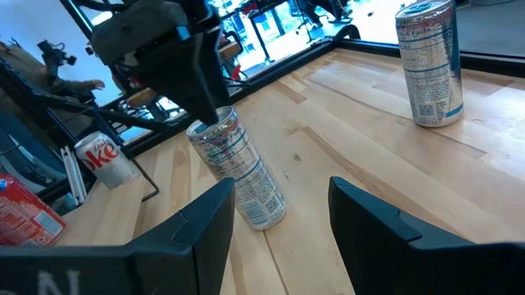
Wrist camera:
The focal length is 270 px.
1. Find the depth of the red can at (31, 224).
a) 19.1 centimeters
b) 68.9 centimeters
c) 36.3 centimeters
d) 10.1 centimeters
c) 36.3 centimeters
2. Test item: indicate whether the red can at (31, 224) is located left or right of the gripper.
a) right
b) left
b) left
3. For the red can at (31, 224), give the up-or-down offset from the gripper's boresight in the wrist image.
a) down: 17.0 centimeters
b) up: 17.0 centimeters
a) down: 17.0 centimeters
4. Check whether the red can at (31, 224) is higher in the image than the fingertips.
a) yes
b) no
b) no
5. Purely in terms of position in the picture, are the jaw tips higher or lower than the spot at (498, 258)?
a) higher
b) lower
a) higher
